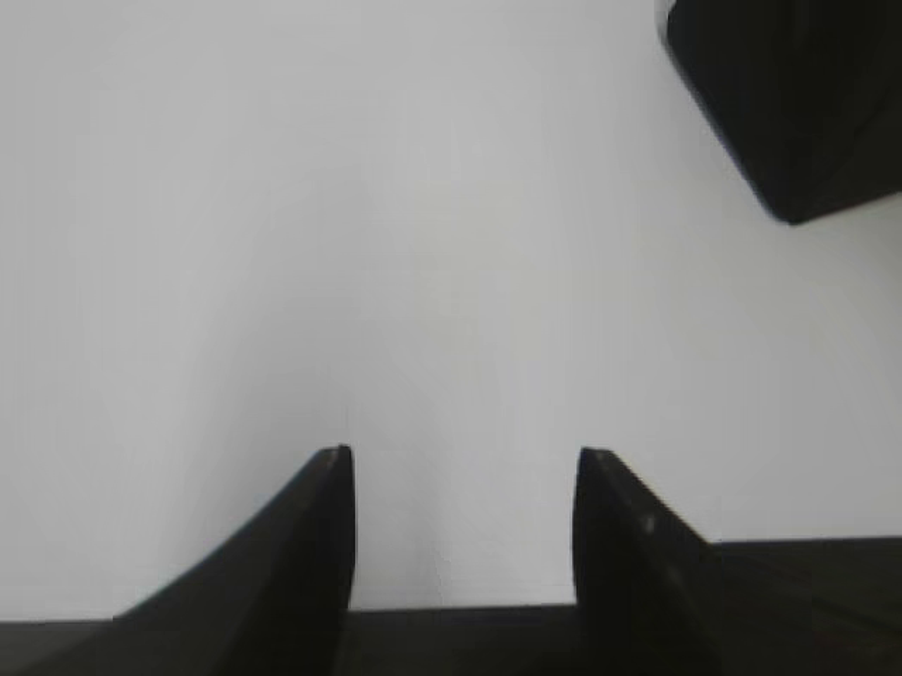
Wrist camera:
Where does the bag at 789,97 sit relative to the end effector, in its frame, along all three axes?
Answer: right by 16.3 centimeters, up by 5.2 centimeters, forward by 26.3 centimeters
